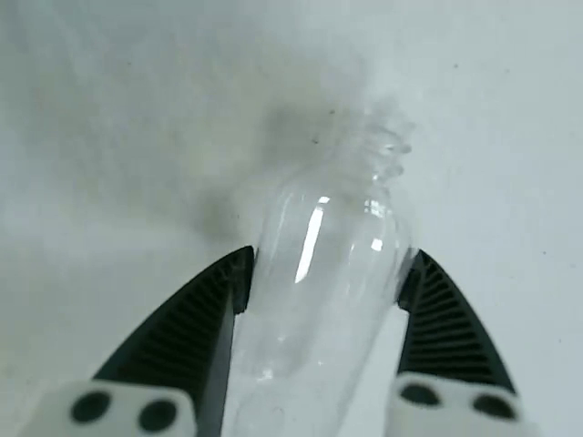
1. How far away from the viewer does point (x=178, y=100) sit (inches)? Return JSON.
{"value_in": 4.5}
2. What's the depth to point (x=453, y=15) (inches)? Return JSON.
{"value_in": 4.8}
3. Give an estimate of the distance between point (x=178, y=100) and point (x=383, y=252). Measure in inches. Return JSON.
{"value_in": 3.3}
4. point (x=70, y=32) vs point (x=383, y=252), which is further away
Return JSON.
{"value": "point (x=383, y=252)"}
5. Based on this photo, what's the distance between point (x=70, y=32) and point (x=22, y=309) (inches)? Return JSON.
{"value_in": 3.2}
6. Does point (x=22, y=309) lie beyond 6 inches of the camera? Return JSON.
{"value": false}
